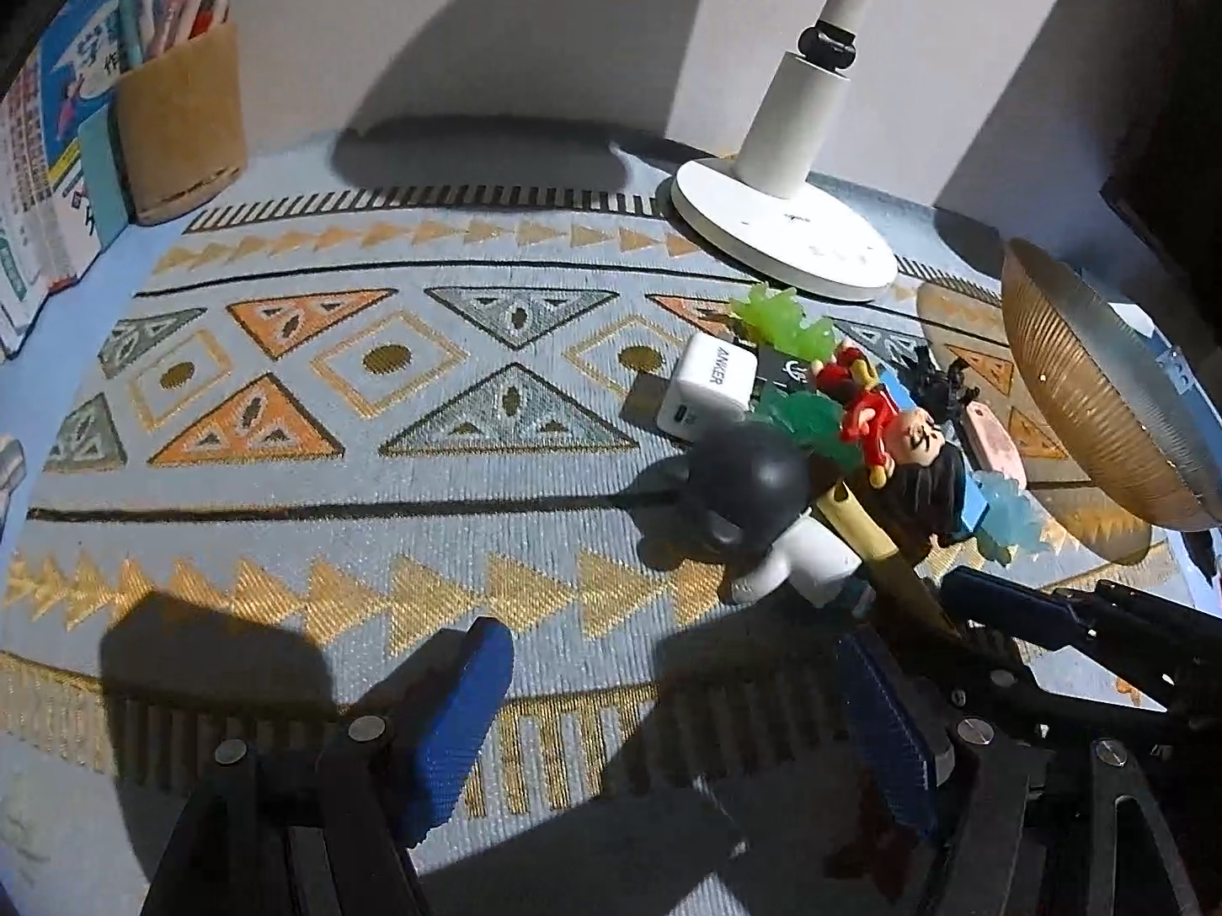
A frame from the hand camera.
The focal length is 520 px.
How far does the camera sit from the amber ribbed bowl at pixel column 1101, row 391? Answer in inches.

7.8 inches

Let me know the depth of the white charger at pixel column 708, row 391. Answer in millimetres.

163 millimetres

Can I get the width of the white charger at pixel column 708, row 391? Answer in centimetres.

2.7 centimetres

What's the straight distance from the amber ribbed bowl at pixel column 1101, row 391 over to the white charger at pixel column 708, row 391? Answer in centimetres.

21.9 centimetres

